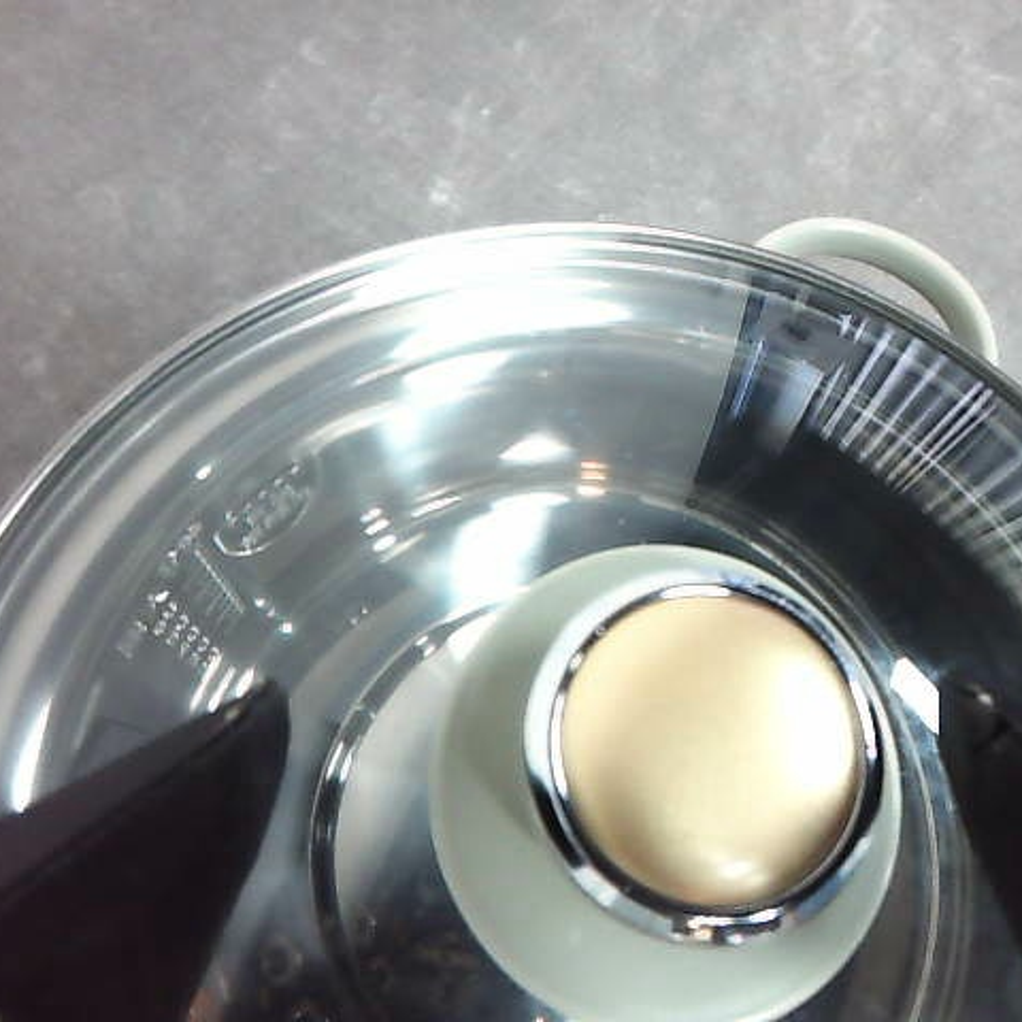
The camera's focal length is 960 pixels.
> If this photo is mirrored horizontally, which side of the pot side handle will the knob be on, left or right? Return JSON.
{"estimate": "right"}
> Which side of the pot side handle, left or right from the camera's view, can a gripper come in from sideways with no risk of bumping the knob? Return JSON.
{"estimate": "right"}
> If you ran a tape measure from the lens to each object, which of the pot side handle or the knob would give the smaller reading? Return JSON.
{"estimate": "the knob"}
